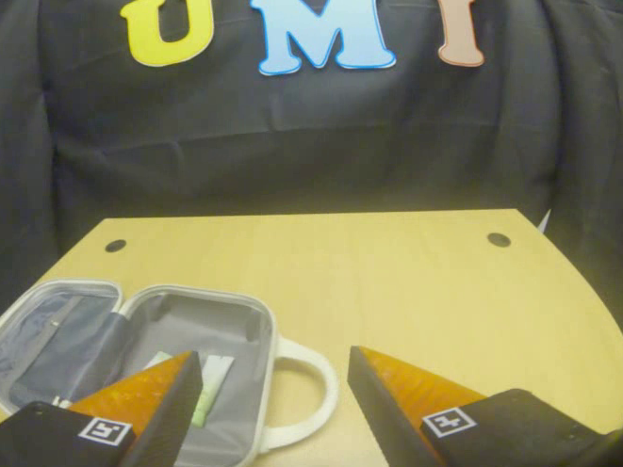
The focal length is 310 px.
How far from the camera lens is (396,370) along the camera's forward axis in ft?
0.404

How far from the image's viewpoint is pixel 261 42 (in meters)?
0.586

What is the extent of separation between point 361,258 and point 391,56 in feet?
1.789

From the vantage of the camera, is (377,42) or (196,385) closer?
(196,385)

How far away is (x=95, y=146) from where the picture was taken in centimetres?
70.6

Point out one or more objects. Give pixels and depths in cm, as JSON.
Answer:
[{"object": "pale wooden desk", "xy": [419, 292], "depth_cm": 44.2}, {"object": "white loop handle", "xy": [316, 395], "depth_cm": 30.0}, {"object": "skin care products", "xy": [212, 372], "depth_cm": 31.5}, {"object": "suitcase", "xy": [231, 320], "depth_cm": 36.9}]

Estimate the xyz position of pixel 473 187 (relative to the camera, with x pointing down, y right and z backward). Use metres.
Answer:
(-0.139, 0.462, -0.751)

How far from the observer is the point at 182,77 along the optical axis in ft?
2.052

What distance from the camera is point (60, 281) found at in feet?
1.184

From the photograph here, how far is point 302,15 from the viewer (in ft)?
1.790

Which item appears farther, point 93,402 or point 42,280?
point 42,280

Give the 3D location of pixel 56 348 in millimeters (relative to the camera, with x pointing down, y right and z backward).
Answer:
(183, -330, -261)

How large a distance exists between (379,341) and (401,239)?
10.25 inches

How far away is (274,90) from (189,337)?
633 millimetres

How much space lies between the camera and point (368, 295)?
1.457ft

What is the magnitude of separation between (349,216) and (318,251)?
15.2cm

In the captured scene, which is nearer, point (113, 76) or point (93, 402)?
point (93, 402)

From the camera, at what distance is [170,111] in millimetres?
671
